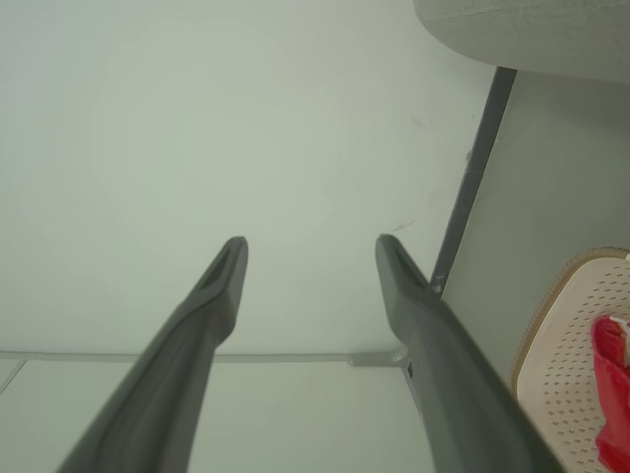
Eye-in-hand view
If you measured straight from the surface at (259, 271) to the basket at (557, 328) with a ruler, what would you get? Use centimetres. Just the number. 67.9
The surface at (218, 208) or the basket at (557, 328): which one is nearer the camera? basket at (557, 328)
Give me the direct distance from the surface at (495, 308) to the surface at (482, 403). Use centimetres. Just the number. 83.3
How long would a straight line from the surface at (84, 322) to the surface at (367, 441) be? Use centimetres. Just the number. 89.8
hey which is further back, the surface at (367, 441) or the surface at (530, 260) surface at (367, 441)
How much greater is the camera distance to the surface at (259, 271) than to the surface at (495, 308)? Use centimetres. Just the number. 13.6
